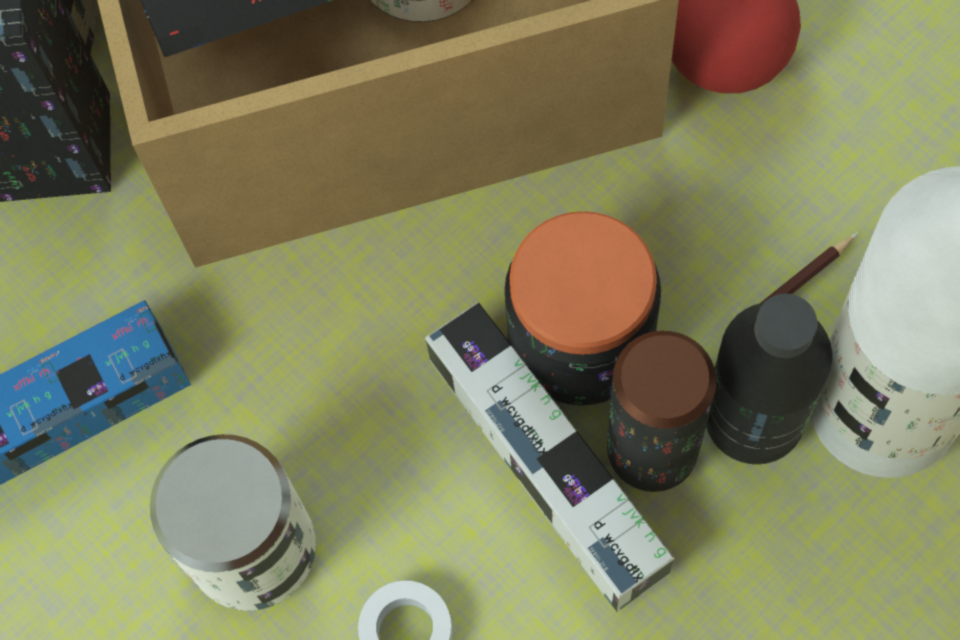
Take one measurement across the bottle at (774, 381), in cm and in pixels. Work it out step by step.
Physical span ≈ 5.7 cm
Opposite edges: (717, 357), (817, 399)
Apparent span = √((817 − 717)² + (399 − 357)²) = 108 px
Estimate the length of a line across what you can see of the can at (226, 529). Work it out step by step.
Physical span ≈ 7.1 cm
Opposite edges: (183, 569), (286, 475)
Apparent span = √((286 − 183)² + (569 − 475)²) = 139 px
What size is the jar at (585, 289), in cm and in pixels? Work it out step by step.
Physical span ≈ 10.0 cm
Opposite edges: (532, 371), (627, 226)
Apparent span = √((627 − 532)² + (371 − 226)²) = 173 px
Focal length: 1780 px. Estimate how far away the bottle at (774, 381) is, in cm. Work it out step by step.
Depth = focal length × physical span ÷ apparent span = 1780 × 5.7 ÷ 108 = 93.9 cm
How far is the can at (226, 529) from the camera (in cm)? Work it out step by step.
Depth = focal length × physical span ÷ apparent span = 1780 × 7.1 ÷ 139 = 90.9 cm
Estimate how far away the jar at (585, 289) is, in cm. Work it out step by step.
Depth = focal length × physical span ÷ apparent span = 1780 × 10.0 ÷ 173 = 102.9 cm
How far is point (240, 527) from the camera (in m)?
0.92
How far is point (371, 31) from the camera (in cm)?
113.9
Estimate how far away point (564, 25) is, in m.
0.94
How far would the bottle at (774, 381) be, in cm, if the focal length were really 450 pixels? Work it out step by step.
Depth = focal length × physical span ÷ apparent span = 450 × 5.7 ÷ 108 = 23.8 cm
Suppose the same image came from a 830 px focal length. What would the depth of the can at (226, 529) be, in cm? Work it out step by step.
Depth = focal length × physical span ÷ apparent span = 830 × 7.1 ÷ 139 = 42.4 cm
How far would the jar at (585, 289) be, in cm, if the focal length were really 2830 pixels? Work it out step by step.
Depth = focal length × physical span ÷ apparent span = 2830 × 10.0 ÷ 173 = 163.6 cm
